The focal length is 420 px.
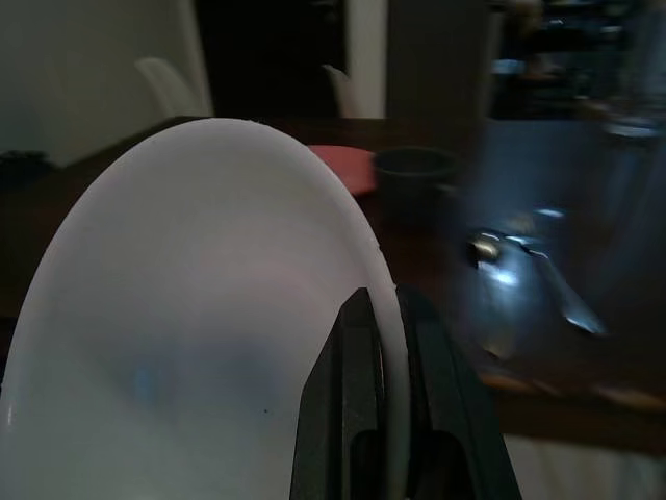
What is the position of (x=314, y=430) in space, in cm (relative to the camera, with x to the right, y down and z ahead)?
(-0.3, 3.0, 6.7)

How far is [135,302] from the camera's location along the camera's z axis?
14.9cm

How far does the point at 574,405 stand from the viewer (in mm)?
259

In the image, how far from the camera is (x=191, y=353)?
15.0cm

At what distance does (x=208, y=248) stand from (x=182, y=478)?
76mm

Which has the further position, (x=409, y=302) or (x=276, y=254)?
(x=276, y=254)

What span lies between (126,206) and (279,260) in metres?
0.053

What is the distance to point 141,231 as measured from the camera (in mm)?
142

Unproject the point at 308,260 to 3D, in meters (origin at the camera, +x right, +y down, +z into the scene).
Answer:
(-0.007, 0.006, 0.126)

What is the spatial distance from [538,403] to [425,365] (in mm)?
236

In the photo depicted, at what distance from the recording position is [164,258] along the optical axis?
0.148 meters

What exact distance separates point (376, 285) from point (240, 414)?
3.20 inches

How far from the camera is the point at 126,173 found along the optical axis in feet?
0.422

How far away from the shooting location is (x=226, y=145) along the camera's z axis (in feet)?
0.381

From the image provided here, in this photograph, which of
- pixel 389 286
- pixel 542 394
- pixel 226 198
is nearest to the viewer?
pixel 389 286

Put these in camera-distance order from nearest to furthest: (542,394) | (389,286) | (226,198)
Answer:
(389,286) < (226,198) < (542,394)

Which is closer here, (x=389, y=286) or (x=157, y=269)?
(x=389, y=286)

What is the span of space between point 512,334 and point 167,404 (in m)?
0.242

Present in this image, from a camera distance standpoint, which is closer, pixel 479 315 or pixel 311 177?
pixel 311 177

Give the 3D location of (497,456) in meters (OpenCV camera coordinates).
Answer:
(0.024, 0.032, 0.062)

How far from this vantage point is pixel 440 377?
0.235 ft

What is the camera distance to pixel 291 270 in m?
0.132

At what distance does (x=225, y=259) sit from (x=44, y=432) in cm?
7.9
